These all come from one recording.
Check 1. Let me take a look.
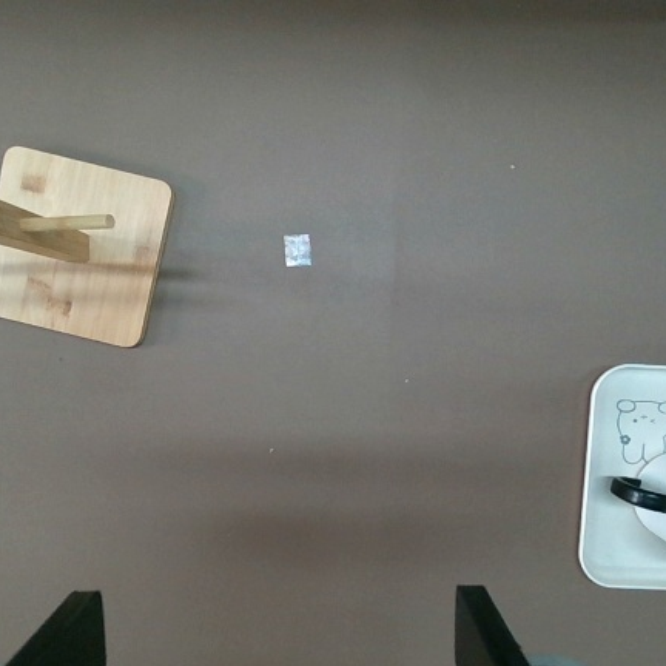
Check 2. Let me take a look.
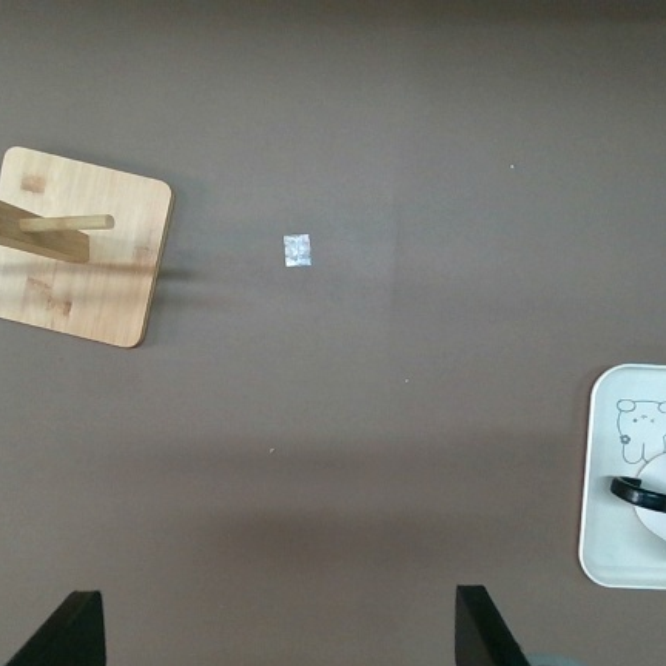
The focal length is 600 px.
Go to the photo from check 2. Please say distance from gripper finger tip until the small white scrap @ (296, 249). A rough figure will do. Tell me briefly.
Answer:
That's about 44 cm.
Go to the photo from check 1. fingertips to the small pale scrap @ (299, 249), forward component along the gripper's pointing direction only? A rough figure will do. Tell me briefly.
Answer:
Something like 42 cm.
